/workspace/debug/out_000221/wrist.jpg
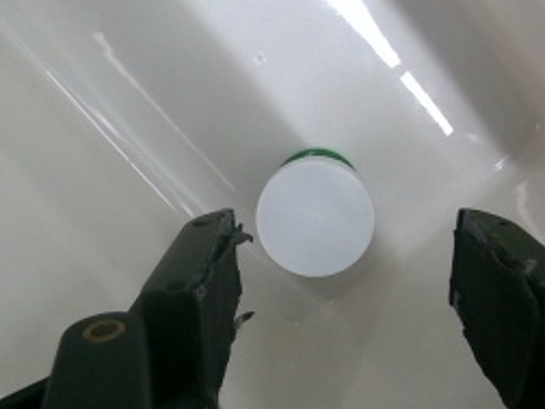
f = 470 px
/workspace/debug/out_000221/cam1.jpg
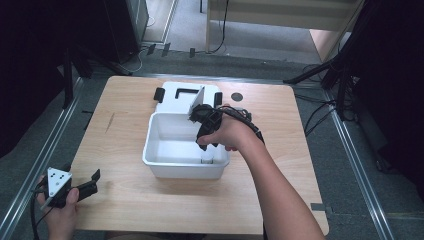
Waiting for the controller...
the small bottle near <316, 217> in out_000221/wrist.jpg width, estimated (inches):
1.5
